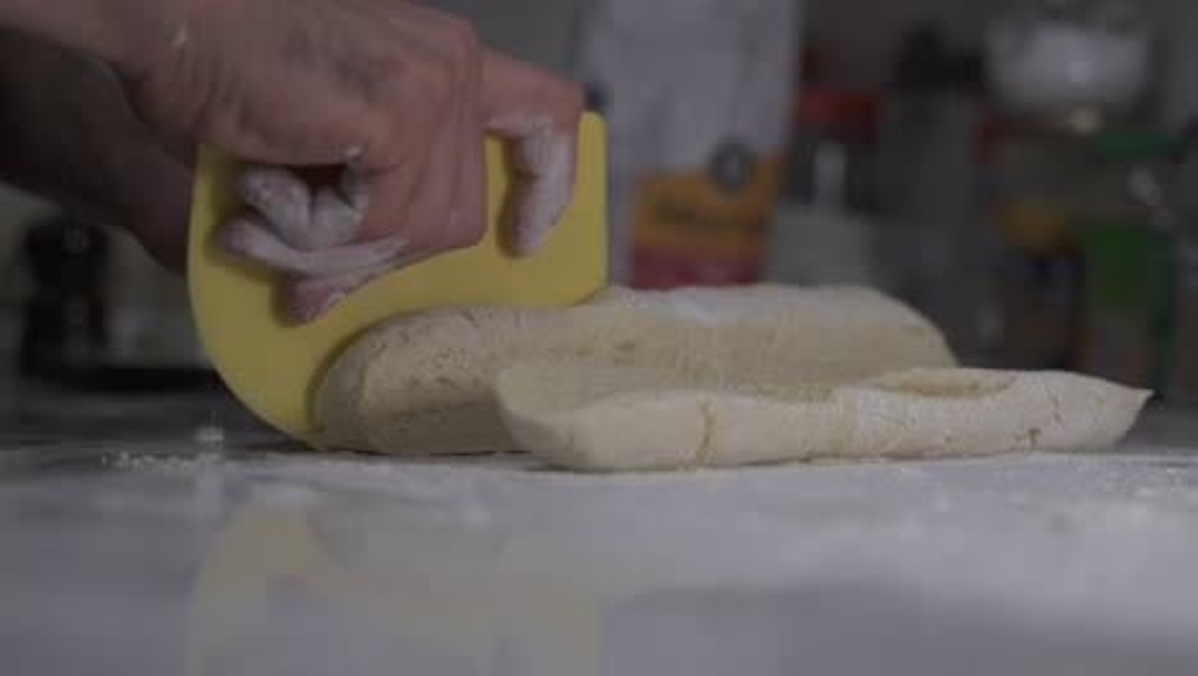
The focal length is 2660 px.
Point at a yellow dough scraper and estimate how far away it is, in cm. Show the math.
Position in the image: (454, 277)
Endpoints: (198, 329), (602, 226)
Size in pixels = √((602 − 198)² + (329 − 226)²) = 417 px
Real size ≈ 11.8 cm
Depth = focal length × real size ÷ size in pixels = 2660 × 11.8 ÷ 417 = 75.3 cm
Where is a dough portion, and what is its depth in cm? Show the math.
Position in the image: (799, 418)
Endpoints: (508, 418), (1137, 413)
Size in pixels = √((1137 − 508)² + (418 − 413)²) = 629 px
Real size ≈ 16.7 cm
Depth = focal length × real size ÷ size in pixels = 2660 × 16.7 ÷ 629 = 70.6 cm
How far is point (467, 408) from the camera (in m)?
0.742
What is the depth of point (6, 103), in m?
0.891
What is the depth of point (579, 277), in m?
0.791
